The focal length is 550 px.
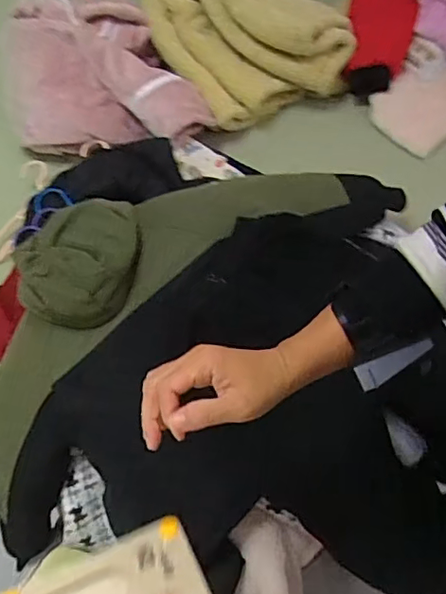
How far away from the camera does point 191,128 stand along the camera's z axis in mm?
1028

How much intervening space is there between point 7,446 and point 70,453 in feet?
0.283

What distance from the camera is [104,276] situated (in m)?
0.797

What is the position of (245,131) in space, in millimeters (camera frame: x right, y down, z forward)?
(47, -341, 1125)

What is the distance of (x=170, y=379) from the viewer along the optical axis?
41.9cm

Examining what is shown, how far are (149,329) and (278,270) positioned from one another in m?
0.200

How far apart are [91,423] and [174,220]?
325 mm

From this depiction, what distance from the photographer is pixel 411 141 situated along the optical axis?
108.0 cm

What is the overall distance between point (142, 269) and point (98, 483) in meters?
0.316

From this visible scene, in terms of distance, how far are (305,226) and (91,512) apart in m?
0.520

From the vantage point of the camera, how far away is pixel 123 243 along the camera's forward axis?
82.9 centimetres

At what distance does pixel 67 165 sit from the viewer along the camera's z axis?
108.3cm

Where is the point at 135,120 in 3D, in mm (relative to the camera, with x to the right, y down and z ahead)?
(-164, -335, 1053)

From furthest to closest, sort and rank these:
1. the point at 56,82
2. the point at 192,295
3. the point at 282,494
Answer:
the point at 56,82
the point at 282,494
the point at 192,295

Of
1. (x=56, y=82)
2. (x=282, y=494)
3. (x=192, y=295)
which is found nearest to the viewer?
(x=192, y=295)

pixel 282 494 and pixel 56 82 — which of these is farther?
pixel 56 82

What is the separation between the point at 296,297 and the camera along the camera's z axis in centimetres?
78.2

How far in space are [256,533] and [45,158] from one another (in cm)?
77.7

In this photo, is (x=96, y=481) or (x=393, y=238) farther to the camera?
(x=393, y=238)

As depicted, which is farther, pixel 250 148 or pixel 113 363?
pixel 250 148

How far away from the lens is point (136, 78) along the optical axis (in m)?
1.031

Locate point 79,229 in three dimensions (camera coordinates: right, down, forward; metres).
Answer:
(-0.211, -0.100, 0.828)

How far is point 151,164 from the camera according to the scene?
870mm
